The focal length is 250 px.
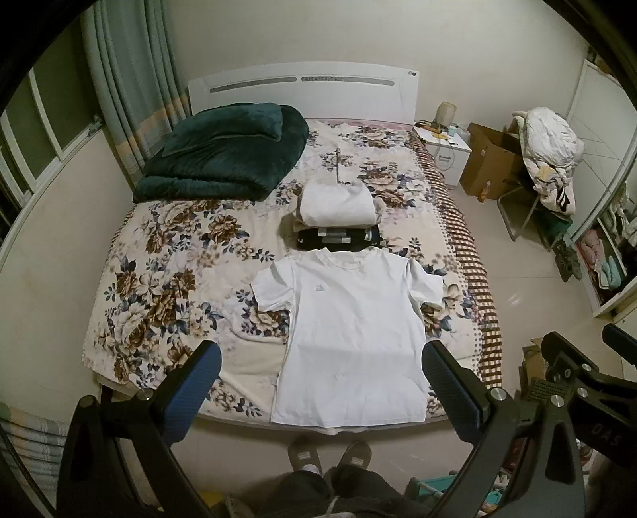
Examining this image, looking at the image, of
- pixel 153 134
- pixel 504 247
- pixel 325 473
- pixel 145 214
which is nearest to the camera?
pixel 325 473

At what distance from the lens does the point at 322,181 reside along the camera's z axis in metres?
1.156

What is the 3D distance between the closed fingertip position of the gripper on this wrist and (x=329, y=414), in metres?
0.619

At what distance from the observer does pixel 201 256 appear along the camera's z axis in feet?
2.907

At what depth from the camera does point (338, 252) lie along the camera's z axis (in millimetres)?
894

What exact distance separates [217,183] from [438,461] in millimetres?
1751

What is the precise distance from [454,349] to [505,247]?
143.2 cm

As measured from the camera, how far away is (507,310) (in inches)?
49.37

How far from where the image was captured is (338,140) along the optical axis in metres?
1.398

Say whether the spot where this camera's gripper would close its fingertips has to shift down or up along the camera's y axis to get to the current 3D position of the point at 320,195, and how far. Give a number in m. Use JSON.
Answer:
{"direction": "up", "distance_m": 0.286}

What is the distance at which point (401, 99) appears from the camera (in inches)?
58.04

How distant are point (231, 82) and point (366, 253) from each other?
1717 mm

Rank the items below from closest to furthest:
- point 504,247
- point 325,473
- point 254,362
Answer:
point 254,362 < point 325,473 < point 504,247

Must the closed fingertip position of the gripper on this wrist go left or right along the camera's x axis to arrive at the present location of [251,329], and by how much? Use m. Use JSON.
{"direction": "left", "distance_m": 0.215}

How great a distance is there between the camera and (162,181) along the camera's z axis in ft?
3.437

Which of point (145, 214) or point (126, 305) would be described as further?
point (145, 214)

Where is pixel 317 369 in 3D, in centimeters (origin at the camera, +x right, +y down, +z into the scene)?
(-0.3, 29.5, 67.5)

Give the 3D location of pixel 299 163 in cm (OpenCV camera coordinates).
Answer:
(-10.6, -58.1, 124.5)

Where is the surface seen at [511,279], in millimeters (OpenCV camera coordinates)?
(1426, 70, 1384)

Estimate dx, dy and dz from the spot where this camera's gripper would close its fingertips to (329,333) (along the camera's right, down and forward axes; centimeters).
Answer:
(3.3, 16.1, 60.1)

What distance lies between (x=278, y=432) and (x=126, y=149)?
1.805m

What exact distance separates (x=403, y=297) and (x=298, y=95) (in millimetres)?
1645

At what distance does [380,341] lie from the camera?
27.84 inches

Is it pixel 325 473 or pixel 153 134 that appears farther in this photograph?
pixel 153 134

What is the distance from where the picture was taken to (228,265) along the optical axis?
34.11 inches

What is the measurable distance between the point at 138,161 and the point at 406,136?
1852 mm

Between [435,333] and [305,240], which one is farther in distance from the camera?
[305,240]
